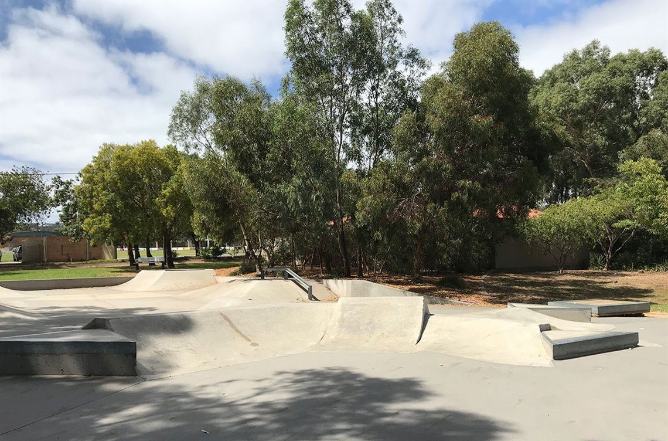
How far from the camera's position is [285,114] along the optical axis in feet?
46.0

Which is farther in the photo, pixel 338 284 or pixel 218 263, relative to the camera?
pixel 218 263

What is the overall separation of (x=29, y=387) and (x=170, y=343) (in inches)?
70.1

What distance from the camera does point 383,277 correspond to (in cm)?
1888

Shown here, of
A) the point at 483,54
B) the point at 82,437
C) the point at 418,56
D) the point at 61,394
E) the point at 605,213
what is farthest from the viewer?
the point at 605,213

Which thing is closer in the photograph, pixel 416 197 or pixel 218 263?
pixel 416 197

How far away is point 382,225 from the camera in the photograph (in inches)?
541

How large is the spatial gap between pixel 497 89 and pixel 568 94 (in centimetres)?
1883

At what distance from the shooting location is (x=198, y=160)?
55.3ft

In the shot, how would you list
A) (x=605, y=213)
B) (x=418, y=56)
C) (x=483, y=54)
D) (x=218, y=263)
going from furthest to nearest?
(x=218, y=263)
(x=605, y=213)
(x=418, y=56)
(x=483, y=54)

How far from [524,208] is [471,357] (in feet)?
34.3

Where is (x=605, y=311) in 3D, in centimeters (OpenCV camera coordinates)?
(653, 218, 1038)

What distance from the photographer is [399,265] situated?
63.7 ft

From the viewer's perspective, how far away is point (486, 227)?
14.9 metres

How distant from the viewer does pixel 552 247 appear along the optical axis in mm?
24906

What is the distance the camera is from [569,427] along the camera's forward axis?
144 inches

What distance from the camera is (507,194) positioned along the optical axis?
1352cm

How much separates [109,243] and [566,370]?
1022 inches

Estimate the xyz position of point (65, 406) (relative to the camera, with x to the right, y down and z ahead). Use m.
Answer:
(-2.53, 1.75, 4.07)

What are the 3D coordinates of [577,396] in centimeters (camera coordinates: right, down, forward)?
(248, 179, 441)

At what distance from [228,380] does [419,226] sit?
9.45m

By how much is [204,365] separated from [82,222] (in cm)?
2838

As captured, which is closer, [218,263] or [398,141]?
[398,141]
